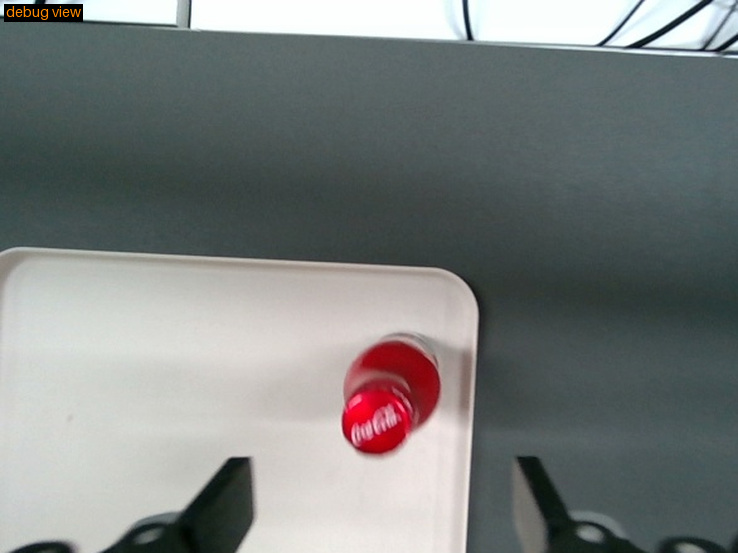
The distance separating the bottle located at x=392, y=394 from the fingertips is 3.7 cm.
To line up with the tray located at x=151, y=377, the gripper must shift left.
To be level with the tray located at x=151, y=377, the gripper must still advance 20.7 cm.
